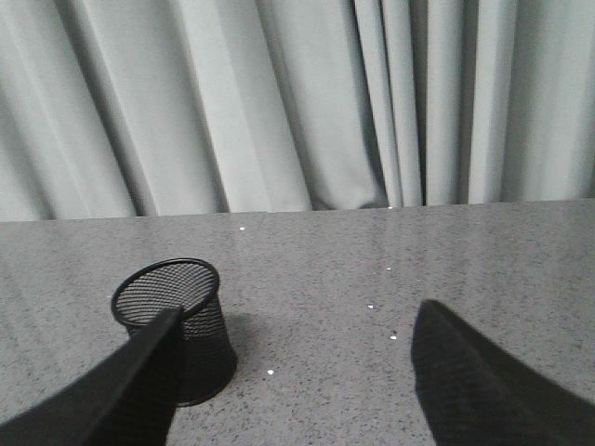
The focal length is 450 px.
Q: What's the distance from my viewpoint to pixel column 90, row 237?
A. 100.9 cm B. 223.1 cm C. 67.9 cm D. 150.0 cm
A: C
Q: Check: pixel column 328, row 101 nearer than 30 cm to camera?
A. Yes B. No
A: B
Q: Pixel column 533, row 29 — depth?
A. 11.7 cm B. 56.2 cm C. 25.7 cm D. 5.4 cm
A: B
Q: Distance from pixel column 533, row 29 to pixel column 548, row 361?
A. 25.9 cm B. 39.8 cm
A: B
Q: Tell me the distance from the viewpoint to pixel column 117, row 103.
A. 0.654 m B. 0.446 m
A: A
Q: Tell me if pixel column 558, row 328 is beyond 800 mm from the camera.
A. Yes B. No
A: B
